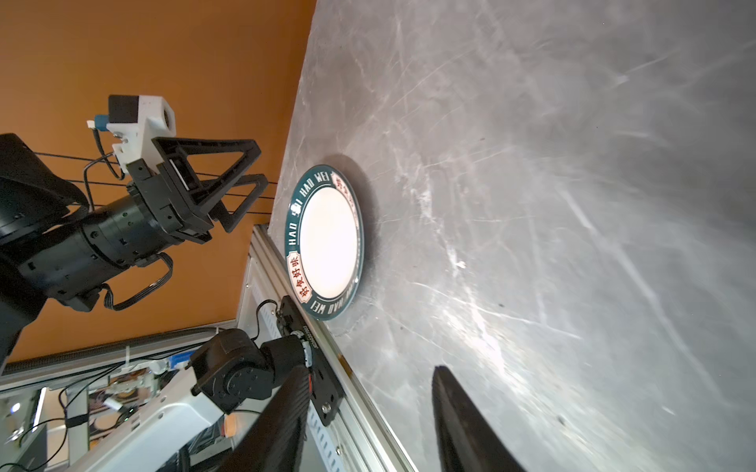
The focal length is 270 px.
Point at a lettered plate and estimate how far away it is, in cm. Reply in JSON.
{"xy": [324, 236], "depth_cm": 38.8}
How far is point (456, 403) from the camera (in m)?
0.07
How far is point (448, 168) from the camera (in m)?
0.24
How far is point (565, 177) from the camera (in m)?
0.18
